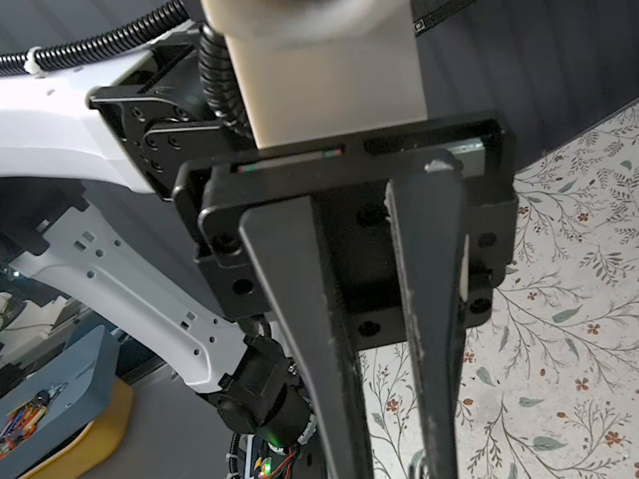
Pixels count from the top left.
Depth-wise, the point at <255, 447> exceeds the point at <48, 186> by 18 centimeters.
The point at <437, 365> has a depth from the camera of 10 centimeters.
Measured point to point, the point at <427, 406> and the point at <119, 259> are 41 centimeters apart.
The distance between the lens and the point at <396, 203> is 12 centimeters.
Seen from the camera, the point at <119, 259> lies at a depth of 46 centimeters.
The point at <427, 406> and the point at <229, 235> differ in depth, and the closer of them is the point at <427, 406>.
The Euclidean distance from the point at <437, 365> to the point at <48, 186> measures 41 centimeters.
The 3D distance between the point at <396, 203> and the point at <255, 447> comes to 56 centimeters.
